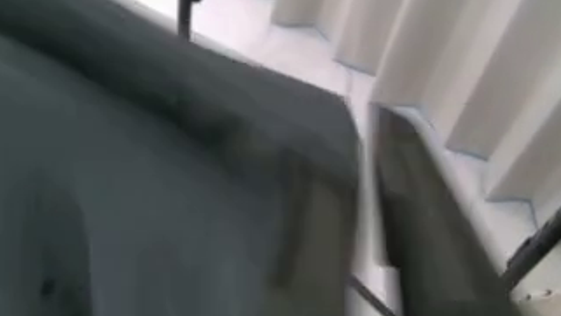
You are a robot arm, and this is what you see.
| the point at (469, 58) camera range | 140 centimetres |
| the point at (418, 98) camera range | 158 centimetres |
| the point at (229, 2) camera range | 180 centimetres |
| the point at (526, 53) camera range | 127 centimetres |
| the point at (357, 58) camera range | 166 centimetres |
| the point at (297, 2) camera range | 172 centimetres |
